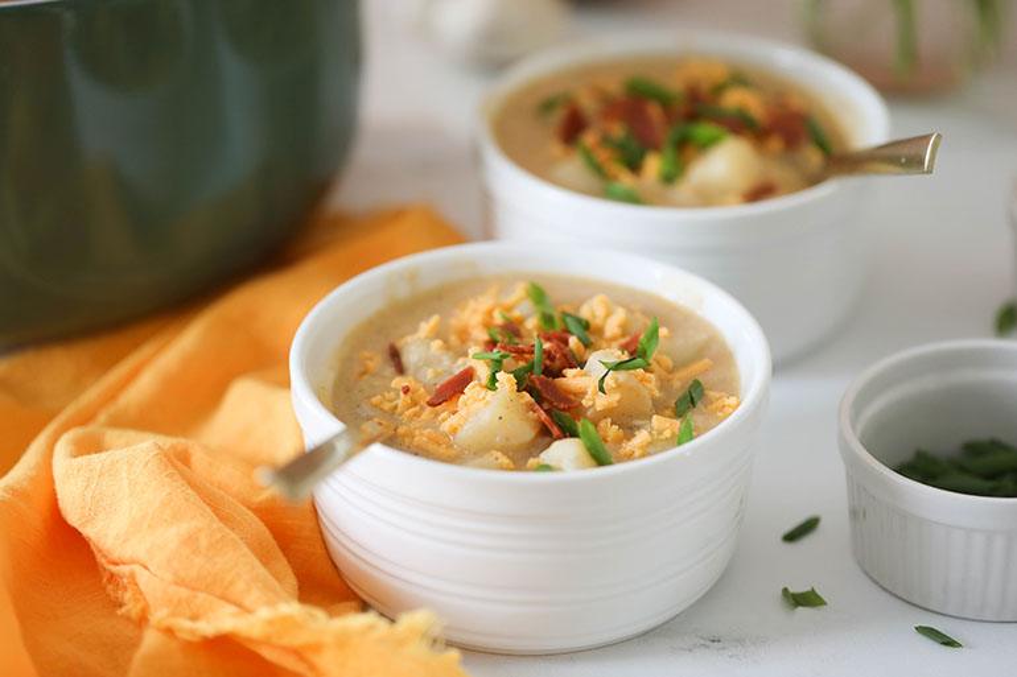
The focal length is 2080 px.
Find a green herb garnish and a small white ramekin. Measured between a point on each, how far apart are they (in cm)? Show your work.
Green herb garnish: pixel (637, 358), depth ≈ 54.8 cm
Small white ramekin: pixel (531, 520), depth ≈ 50.0 cm
Difference across the image ≈ 4.8 cm
Depth difference = 54.8 - 50.0 = 4.8 cm
Total distance = sqrt(difference across the image^2 + depth difference^2) = sqrt(4.8^2 + 4.8^2) = 6.8 cm
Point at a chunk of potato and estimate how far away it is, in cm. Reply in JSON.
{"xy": [499, 424], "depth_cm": 52.4}
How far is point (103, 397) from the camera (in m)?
0.617
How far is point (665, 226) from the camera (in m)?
0.620
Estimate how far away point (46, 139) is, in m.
0.591
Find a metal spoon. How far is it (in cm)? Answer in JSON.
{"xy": [316, 463], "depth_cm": 49.4}
